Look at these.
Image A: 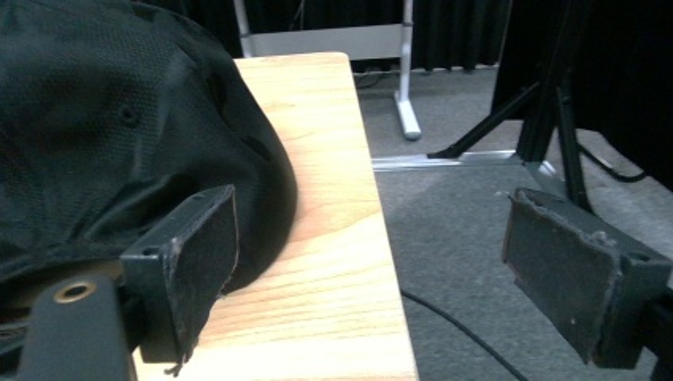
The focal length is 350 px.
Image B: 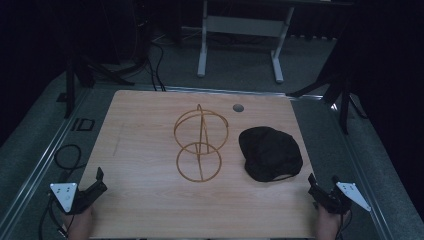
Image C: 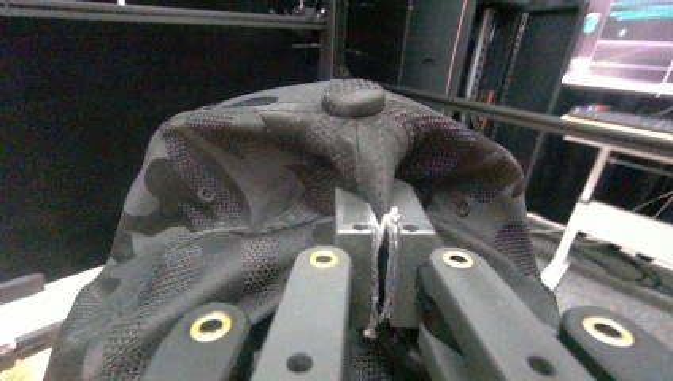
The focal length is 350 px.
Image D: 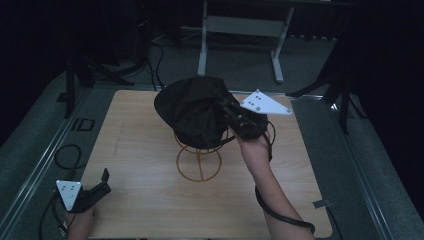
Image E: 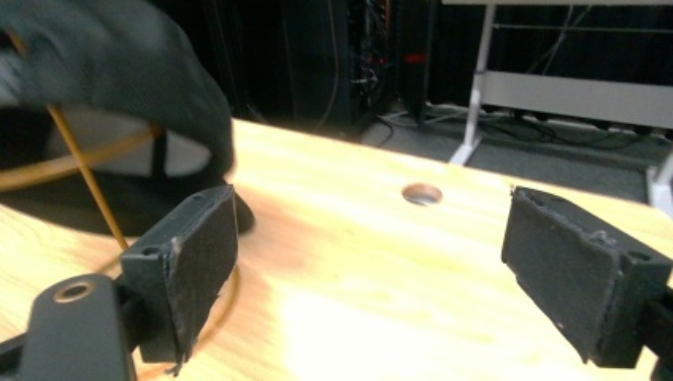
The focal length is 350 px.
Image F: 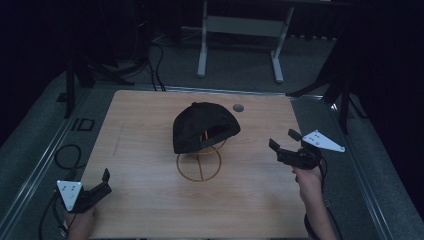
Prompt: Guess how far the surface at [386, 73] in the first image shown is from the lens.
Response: Approximately 215.8 centimetres.

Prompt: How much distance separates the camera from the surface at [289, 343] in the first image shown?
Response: It's 13.7 centimetres away.

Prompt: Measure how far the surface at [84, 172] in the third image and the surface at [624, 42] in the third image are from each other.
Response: Best guess: 179.5 centimetres.

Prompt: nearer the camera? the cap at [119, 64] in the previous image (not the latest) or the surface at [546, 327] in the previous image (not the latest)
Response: The nearer one is the cap at [119, 64] in the previous image (not the latest).

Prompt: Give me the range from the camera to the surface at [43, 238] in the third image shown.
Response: Depth: 100.6 centimetres.

